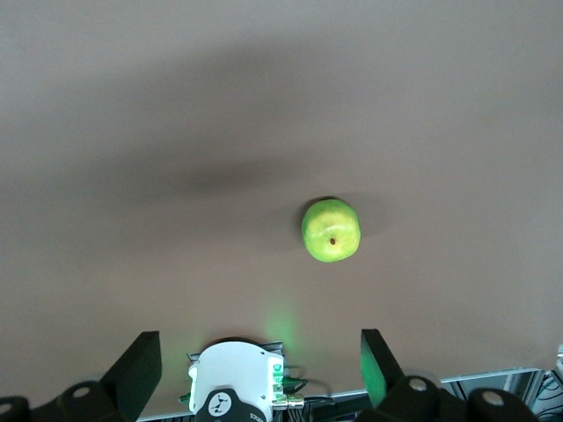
depth to the surface at x=127, y=188 (inches): 18
the surface at x=127, y=188 to the surface at x=198, y=409 straight line (inches): 15
the surface at x=537, y=294 to the surface at x=140, y=401 depth separation (inches): 18
spatial distance the surface at x=346, y=358 to the surface at x=537, y=294 (inches): 14
